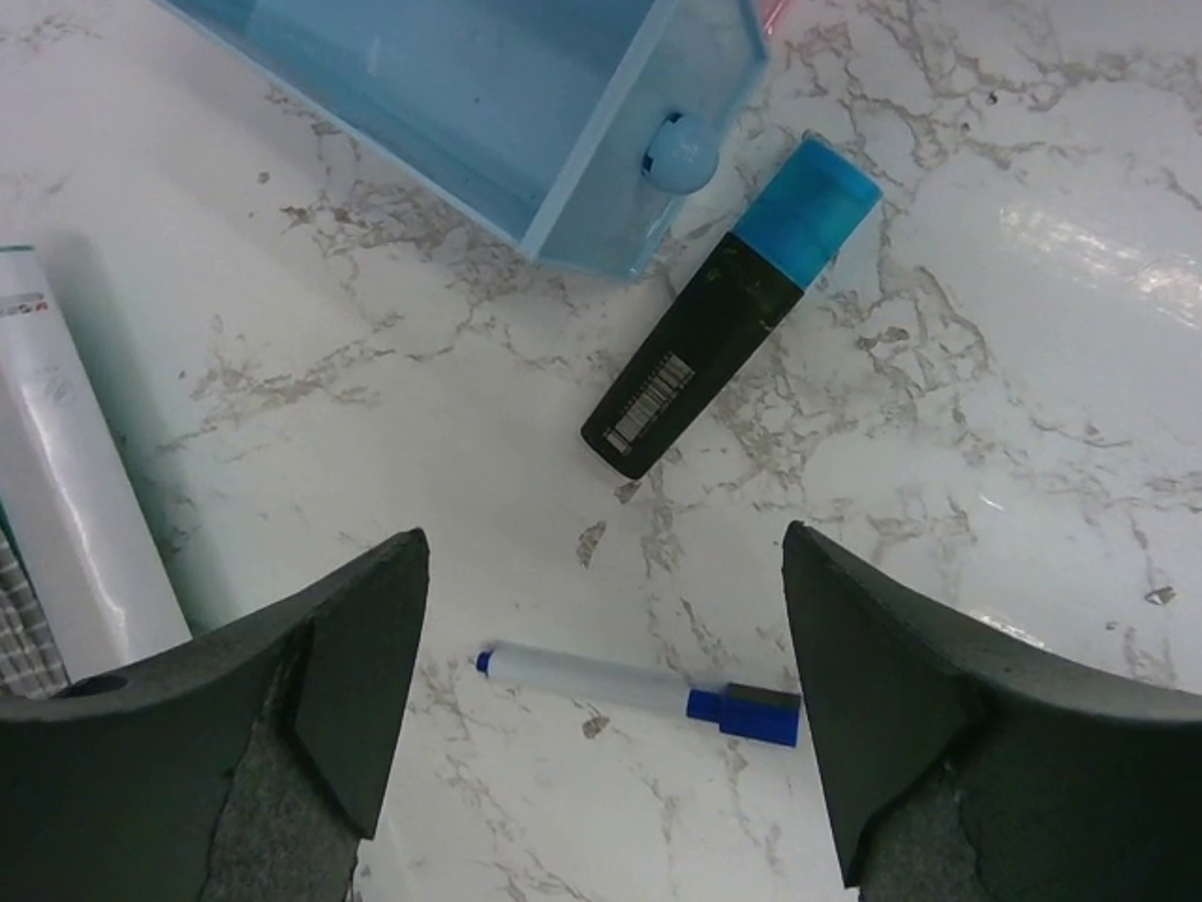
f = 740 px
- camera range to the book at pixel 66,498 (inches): 9.6
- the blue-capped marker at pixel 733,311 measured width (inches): 1.0
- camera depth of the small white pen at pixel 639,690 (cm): 23.4
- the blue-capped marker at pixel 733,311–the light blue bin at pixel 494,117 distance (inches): 3.9
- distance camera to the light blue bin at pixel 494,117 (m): 0.229
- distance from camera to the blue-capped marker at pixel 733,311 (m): 0.202
